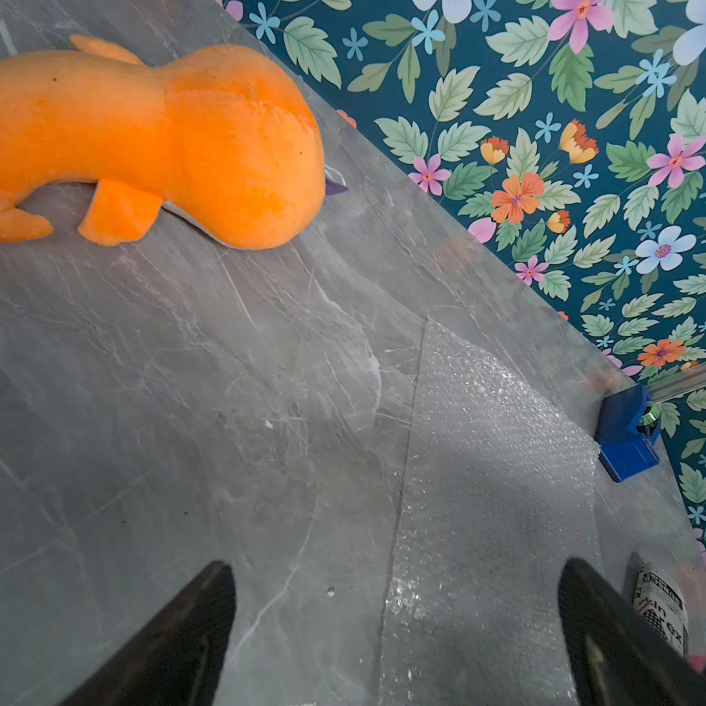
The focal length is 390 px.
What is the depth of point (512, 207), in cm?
60.9
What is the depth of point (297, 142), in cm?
25.5
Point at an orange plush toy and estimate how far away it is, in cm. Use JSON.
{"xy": [195, 136], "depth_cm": 22.3}
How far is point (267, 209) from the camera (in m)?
0.256
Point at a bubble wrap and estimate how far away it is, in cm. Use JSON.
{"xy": [496, 503], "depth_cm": 37.4}
